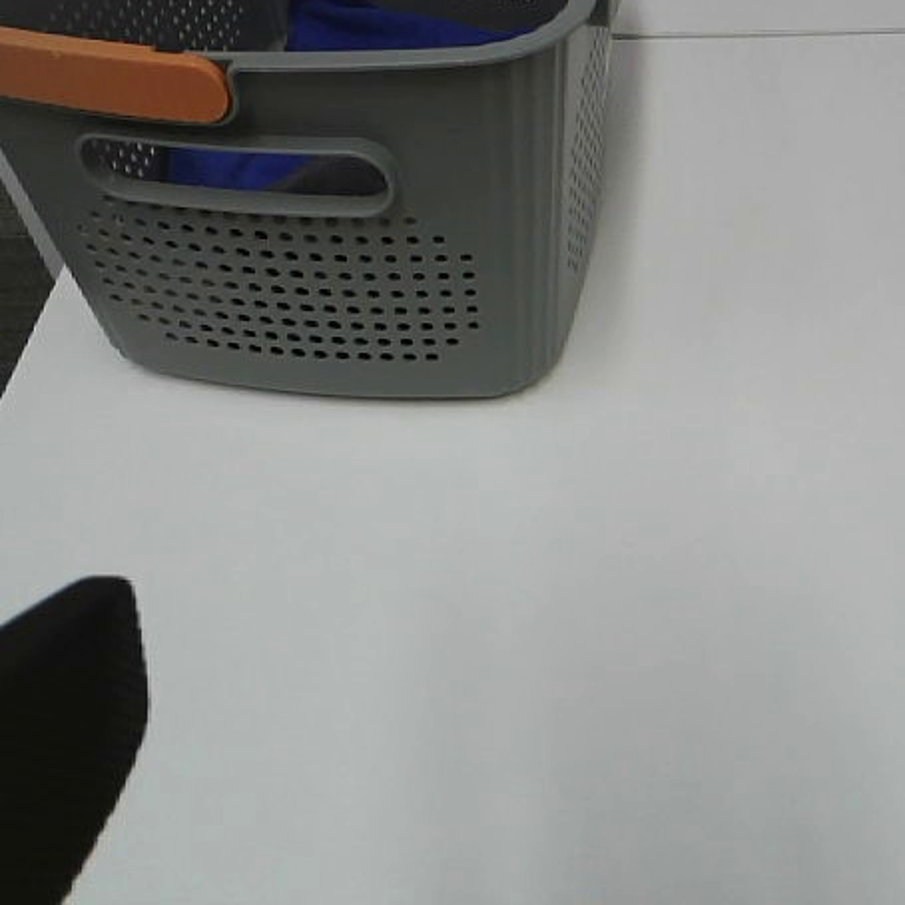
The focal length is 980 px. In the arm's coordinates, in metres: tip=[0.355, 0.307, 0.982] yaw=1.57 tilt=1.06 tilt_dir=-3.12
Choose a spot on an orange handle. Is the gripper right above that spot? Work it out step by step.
Orange handle: pixel (62, 58)
Where the gripper would land: below the picture
Gap right in the picture ≈ -0.155 m
Gap up in the picture ≈ 0.235 m
Picture right, in the arm's axes = (cos(yaw), sin(yaw)) = (cos(1.57), sin(1.57)) = (0.001, 1.000)
Picture up, in the arm's axes = (-sin(yaw), cos(yaw)) = (-1.000, 0.001)
Move = gap right · picture right + gap up · picture up = -0.155 · (0.001, 1.000) + 0.235 · (-1.000, 0.001) = (-0.235, -0.155) m
New position = tip + move = (0.355, 0.307) + (-0.235, -0.155) = (0.120, 0.152) m
Length of the move = √((-0.235)² + (-0.155)²) = 0.282 m
Lined up (within 0.02 m)? 0.282 ≥ 0.02, so no
